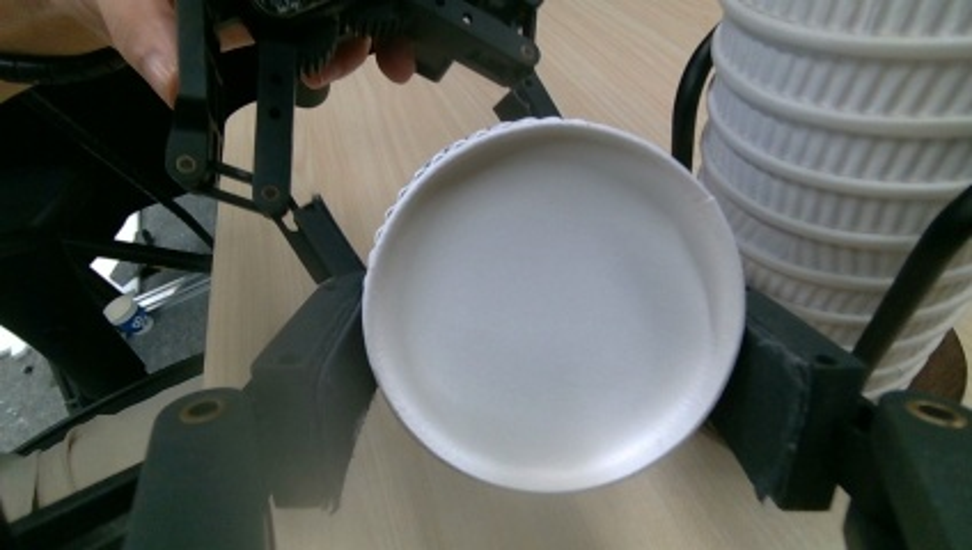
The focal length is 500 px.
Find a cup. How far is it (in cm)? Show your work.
Location: (551, 299)
Edges: (363, 304), (743, 304)
Apparent span = 743 - 363 = 380 px
True span ≈ 5.9 cm
Distance from the camera = focal length · true span / apparent span = 500 · 5.9 / 380 = 7.8 cm
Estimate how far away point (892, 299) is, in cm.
11.2
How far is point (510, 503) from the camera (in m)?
0.19
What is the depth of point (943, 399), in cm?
6.4
